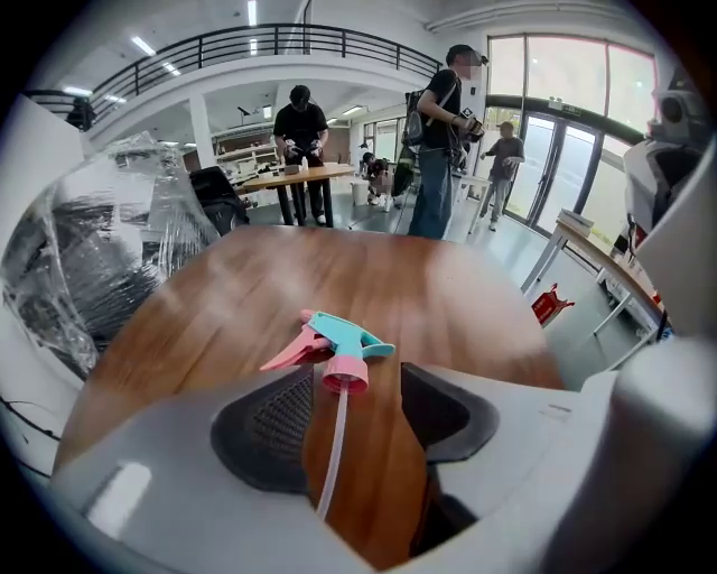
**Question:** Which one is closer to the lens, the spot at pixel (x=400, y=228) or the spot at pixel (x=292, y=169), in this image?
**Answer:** spot at pixel (x=292, y=169)

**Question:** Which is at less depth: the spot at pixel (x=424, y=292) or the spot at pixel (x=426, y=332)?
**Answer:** spot at pixel (x=426, y=332)

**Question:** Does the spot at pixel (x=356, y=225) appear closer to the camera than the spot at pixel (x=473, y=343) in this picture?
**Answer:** No.

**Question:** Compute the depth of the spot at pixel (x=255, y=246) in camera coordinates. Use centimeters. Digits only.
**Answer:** 29

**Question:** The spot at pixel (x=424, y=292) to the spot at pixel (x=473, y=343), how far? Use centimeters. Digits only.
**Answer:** 8

